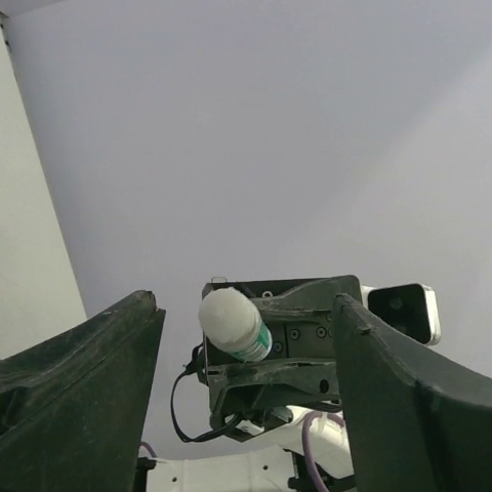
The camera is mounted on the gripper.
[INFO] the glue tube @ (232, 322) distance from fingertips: 9 mm
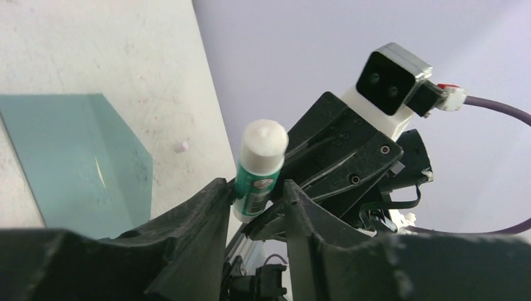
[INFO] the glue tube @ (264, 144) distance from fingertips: 52 mm
